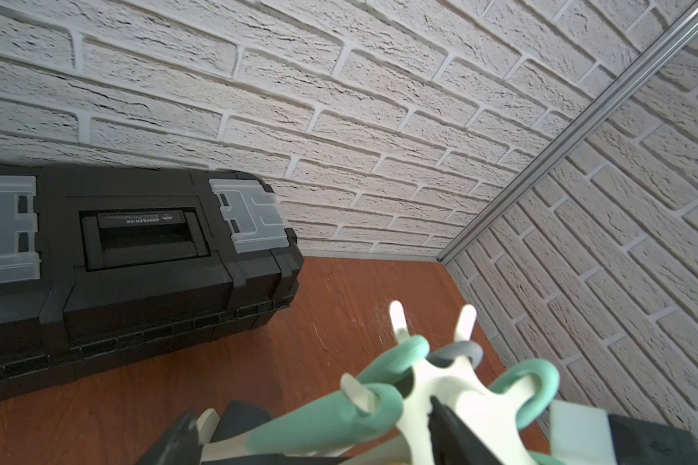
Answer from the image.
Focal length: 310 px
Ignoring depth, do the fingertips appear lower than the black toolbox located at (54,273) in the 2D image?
Yes.
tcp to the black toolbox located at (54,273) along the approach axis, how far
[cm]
Looks like 19 cm.
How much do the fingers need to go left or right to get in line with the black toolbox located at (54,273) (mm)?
About 250 mm to the left, I think.
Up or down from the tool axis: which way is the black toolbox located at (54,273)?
The gripper should go down.
